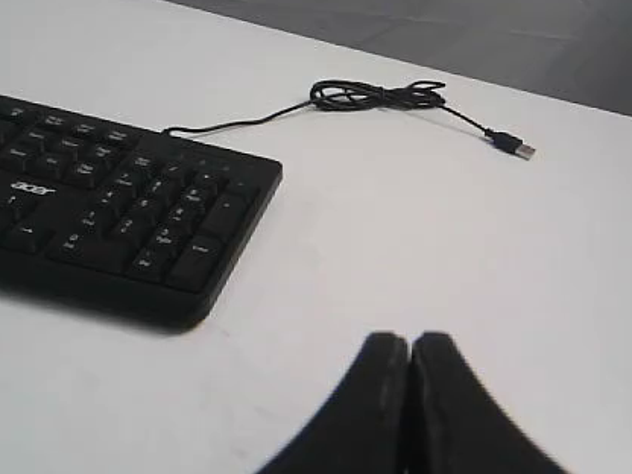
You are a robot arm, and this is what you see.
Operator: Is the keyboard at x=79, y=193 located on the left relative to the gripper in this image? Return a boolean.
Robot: True
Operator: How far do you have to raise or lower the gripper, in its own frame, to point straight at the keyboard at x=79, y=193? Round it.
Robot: 5cm down.
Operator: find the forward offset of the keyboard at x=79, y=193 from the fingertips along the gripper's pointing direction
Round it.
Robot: 27cm.
